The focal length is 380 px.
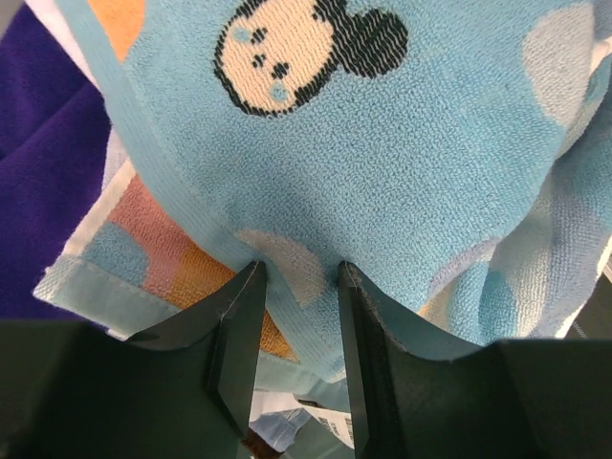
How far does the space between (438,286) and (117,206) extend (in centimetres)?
12.8

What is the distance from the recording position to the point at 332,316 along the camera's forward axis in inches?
6.03

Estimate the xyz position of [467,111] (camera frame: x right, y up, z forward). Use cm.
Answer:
(5.6, 4.1, 13.1)

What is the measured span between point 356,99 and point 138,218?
8.8cm

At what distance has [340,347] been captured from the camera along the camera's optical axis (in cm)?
15.8

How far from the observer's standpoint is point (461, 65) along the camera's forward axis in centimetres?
12.7

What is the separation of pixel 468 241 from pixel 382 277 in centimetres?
3.6

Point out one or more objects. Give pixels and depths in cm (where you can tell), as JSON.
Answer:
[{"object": "printed label", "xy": [330, 426]}, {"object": "pastel towel", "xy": [382, 143], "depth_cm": 12.9}]

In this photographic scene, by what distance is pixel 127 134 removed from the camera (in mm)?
130

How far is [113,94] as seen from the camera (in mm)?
129

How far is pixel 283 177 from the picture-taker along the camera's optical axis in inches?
5.05

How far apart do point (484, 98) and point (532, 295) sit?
0.084 meters

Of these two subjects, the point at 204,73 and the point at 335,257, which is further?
the point at 335,257

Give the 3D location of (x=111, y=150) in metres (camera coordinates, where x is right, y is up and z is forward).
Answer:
(-0.077, 0.031, 0.145)

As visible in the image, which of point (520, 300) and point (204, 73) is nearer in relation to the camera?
point (204, 73)

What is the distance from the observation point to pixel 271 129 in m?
0.122

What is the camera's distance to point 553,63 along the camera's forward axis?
0.441 ft

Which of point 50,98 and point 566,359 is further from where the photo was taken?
point 50,98
